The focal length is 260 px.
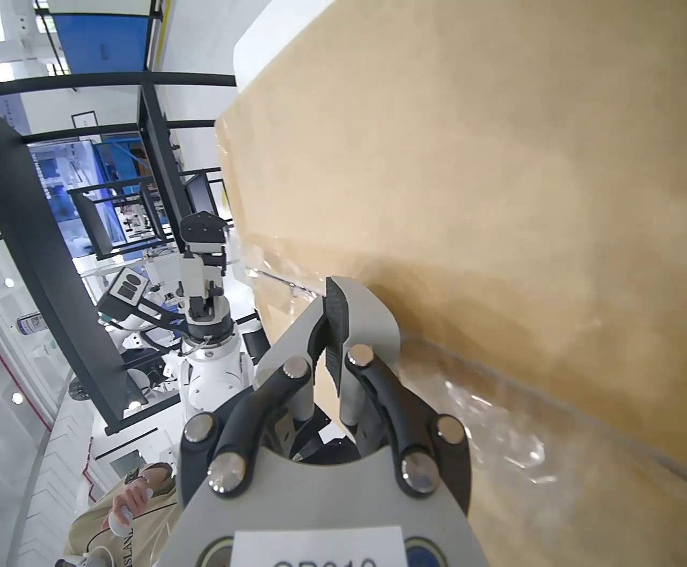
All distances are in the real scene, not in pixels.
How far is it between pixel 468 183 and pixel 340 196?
5.8 cm

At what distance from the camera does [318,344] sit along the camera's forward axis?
0.334ft

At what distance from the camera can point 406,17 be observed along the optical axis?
0.218ft

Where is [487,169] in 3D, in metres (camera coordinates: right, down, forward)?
(0.041, -0.030, 0.065)

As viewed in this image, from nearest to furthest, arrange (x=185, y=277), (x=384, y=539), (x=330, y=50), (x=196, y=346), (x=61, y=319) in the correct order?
1. (x=384, y=539)
2. (x=330, y=50)
3. (x=185, y=277)
4. (x=196, y=346)
5. (x=61, y=319)

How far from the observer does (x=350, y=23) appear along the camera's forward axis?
8.1cm

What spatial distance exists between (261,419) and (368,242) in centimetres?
7.5

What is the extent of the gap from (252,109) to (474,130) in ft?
0.447

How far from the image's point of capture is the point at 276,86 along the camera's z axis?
0.125m

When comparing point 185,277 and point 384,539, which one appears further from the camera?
point 185,277

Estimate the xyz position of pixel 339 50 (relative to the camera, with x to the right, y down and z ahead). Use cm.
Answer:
(0.3, -8.5, 8.8)

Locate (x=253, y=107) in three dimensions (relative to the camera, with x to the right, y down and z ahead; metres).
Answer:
(-0.046, -0.105, 0.150)

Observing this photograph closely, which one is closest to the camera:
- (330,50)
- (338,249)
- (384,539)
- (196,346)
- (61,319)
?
(384,539)

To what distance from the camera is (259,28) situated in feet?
1.278

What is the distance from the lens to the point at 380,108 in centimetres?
8.4

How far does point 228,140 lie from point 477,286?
200 millimetres

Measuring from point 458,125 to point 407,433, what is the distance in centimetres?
8.1

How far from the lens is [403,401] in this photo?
0.069 meters

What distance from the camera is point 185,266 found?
0.248 metres

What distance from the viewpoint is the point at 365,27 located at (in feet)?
0.253

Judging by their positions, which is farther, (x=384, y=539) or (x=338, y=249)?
(x=338, y=249)

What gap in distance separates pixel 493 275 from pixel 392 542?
0.223 ft

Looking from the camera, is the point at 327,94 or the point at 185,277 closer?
the point at 327,94
